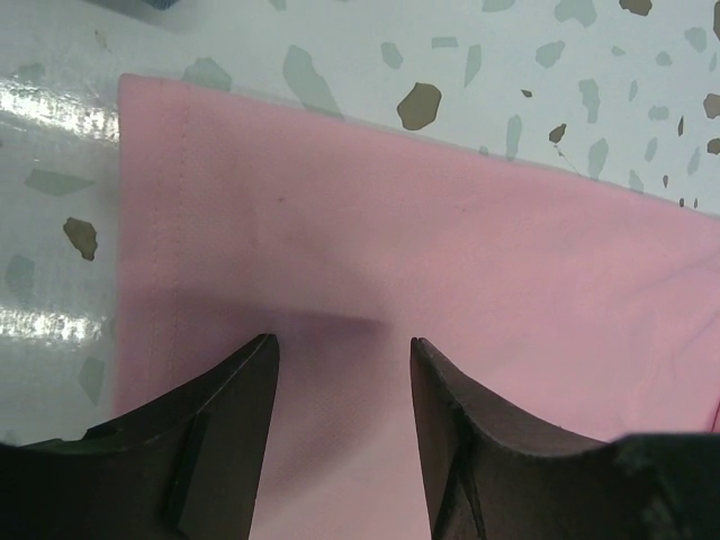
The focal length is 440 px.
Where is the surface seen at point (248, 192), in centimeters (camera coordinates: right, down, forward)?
(-3.8, -2.6, 13.9)

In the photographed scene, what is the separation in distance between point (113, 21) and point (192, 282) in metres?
0.075

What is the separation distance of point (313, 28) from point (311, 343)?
0.343ft

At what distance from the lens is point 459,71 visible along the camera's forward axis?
0.159 metres

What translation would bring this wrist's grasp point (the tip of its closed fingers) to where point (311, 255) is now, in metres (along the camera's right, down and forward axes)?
(-0.011, -0.031, 0.003)

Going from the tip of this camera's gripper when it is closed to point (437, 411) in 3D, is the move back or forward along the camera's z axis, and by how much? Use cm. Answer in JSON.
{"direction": "back", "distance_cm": 5.0}

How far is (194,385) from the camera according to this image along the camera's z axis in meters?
0.098

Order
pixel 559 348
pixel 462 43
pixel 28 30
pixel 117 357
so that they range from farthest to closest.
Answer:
pixel 559 348 > pixel 462 43 > pixel 117 357 > pixel 28 30

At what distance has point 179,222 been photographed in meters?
0.133

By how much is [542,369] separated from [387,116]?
139mm

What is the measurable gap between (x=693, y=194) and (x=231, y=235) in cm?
23.4

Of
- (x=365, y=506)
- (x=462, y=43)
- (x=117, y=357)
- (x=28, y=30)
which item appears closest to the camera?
(x=28, y=30)

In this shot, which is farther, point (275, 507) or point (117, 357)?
point (275, 507)

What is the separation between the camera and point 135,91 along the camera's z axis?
121 millimetres

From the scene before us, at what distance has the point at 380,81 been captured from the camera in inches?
5.86

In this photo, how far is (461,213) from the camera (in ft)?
0.567

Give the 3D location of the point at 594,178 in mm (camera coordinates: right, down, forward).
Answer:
(103, -43, 197)

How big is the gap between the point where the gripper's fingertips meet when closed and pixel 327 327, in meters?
0.014

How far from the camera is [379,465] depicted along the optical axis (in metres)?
0.182

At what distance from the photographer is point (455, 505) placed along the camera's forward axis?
3.17 inches

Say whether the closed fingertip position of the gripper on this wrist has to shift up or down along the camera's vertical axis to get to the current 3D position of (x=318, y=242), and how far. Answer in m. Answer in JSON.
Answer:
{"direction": "up", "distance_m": 0.035}

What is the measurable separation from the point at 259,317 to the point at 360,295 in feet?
0.123

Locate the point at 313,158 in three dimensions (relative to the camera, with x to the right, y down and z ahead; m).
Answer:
(-0.018, -0.038, 0.145)

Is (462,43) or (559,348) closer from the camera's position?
(462,43)

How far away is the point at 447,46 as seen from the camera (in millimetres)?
156

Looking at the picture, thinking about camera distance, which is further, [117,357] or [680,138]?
[680,138]

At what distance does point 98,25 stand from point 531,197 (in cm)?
16.1
